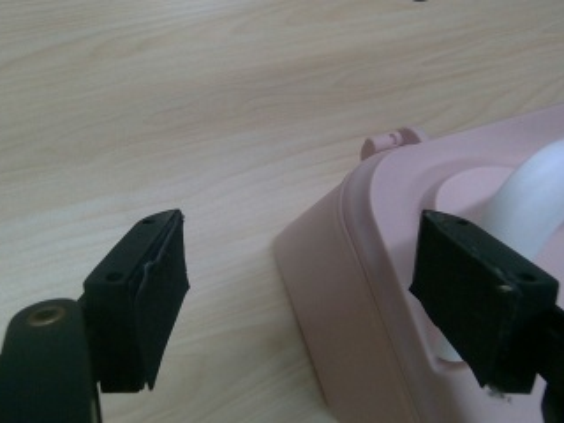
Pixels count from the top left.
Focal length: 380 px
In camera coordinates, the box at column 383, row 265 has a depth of fifteen centimetres.
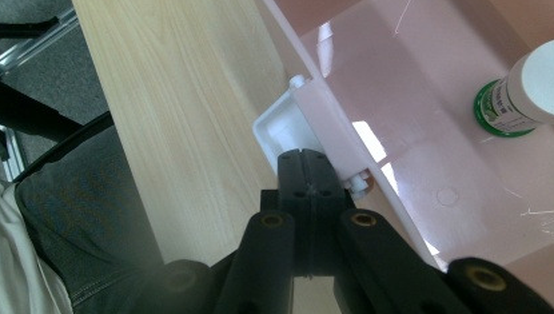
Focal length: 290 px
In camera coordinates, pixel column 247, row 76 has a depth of twenty-four centimetres.
